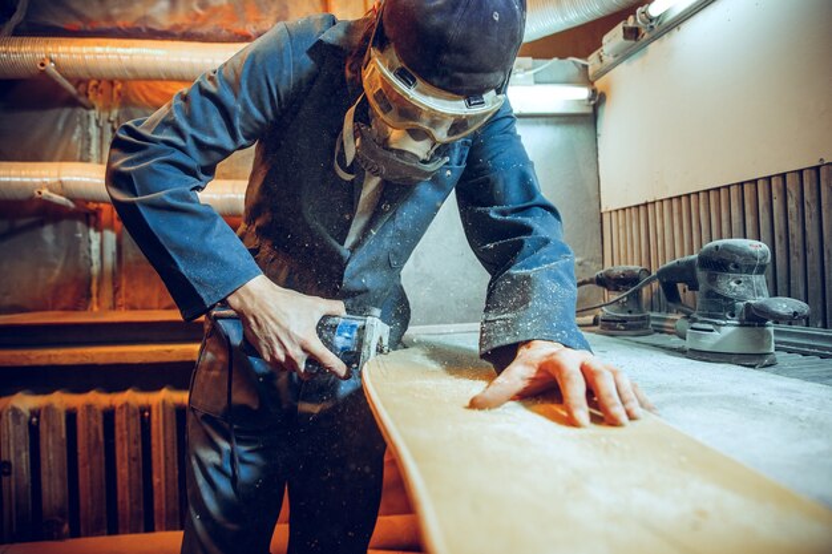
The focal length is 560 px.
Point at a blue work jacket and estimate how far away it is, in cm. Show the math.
Position in the image: (322, 202)
Edge pixels: (118, 134), (573, 266)
Apparent span = √((573 - 118)² + (266 - 134)²) = 474 px
Physical span ≈ 68.0 cm
Depth = focal length × physical span / apparent span = 560 × 68.0 / 474 = 80.3 cm
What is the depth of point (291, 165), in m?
0.837
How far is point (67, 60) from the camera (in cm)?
127.8
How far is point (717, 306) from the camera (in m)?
0.889
